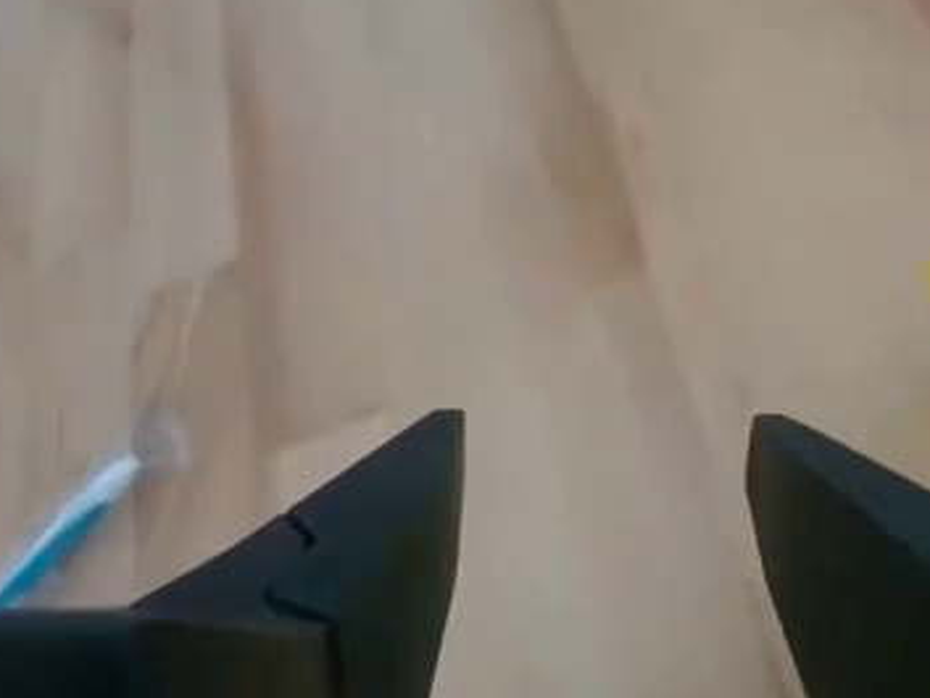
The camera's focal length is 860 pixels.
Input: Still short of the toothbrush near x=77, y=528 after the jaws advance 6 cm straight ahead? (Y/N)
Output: Y
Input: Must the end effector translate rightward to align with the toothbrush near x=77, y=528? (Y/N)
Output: N
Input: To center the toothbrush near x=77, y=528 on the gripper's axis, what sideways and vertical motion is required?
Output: 16.1 cm to the left, 11.1 cm down
